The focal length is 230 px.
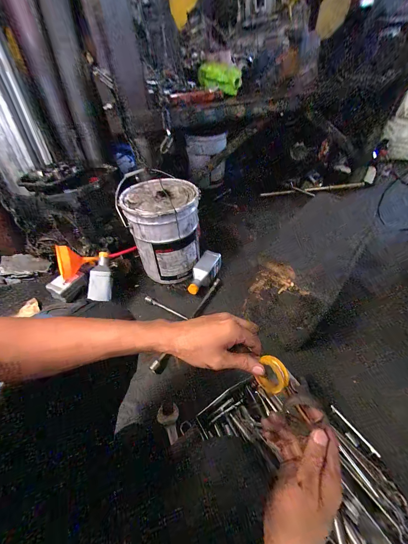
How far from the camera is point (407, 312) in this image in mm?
723

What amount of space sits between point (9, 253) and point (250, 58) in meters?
1.578

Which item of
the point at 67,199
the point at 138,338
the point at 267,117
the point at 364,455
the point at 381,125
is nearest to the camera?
the point at 138,338

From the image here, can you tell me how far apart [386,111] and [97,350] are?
1.796m

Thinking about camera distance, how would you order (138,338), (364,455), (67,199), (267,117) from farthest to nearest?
(267,117), (67,199), (364,455), (138,338)

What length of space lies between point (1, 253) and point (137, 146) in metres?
0.839

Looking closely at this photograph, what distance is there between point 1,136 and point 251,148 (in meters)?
1.118

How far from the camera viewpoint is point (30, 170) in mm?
1029

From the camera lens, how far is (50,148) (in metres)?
0.953

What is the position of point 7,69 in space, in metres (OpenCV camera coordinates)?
(-0.602, -0.620, 0.694)

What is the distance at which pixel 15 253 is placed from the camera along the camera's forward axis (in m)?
1.106

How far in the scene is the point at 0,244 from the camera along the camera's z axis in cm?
108.0

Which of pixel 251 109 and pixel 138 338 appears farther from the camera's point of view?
pixel 251 109

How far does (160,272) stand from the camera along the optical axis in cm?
99.6

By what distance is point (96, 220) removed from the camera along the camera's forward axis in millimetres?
1070

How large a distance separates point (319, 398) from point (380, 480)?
0.653 feet

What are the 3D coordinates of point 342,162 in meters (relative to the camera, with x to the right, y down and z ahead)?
(0.917, -0.725, 1.507)

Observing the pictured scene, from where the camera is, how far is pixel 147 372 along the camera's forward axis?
74.2 centimetres

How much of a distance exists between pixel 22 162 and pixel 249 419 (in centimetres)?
138.9

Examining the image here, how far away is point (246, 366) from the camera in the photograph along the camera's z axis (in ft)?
1.019

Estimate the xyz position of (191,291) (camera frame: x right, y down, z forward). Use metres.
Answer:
(-0.052, 0.085, 0.974)

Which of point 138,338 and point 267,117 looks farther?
point 267,117

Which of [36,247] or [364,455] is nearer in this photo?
[364,455]
